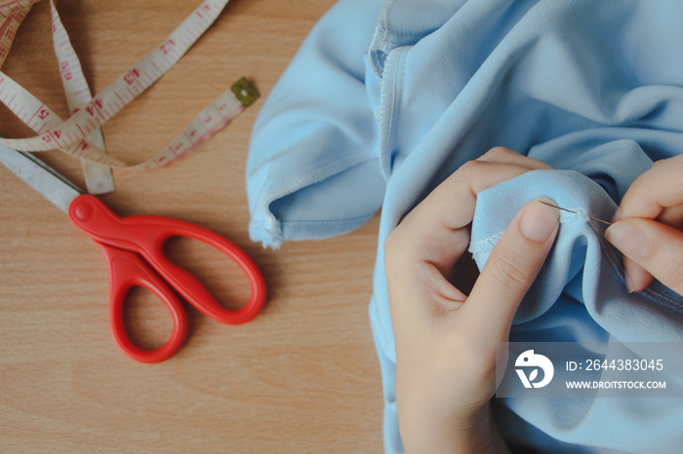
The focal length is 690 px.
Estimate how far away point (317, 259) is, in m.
0.41
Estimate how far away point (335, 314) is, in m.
0.41
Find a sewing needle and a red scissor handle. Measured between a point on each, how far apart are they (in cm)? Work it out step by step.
Sewing needle: pixel (575, 212), depth ~ 26.5 cm
Red scissor handle: pixel (153, 251), depth ~ 39.4 cm
Offset across the image ~ 19.9 cm
Depth offset = 39.4 - 26.5 = 12.9 cm
Distance = sqrt(offset across the image**2 + depth offset**2) = sqrt(19.9**2 + 12.9**2) = 23.7 cm
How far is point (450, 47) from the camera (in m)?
0.32
